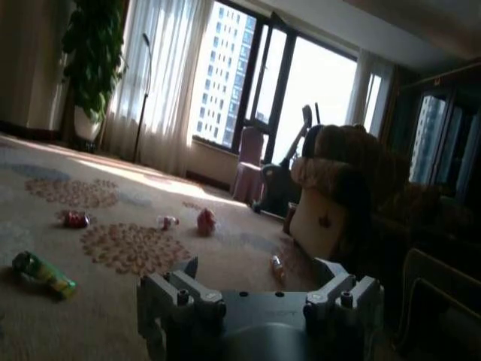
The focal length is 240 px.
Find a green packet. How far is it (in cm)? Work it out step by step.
Pixel: (43, 272)
Edges: (15, 257), (73, 292)
Span in pixels = √((73 − 15)² + (292 − 257)²) = 68 px
Real span ≈ 25.3 cm
Depth = focal length × real span ÷ span in pixels = 240 × 25.3 ÷ 68 = 89.3 cm
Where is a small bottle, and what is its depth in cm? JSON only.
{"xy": [167, 222], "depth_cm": 169.2}
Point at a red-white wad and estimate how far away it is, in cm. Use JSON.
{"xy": [206, 220], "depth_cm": 186.4}
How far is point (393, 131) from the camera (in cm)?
409.0
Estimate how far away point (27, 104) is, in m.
2.756
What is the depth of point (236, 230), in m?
2.212
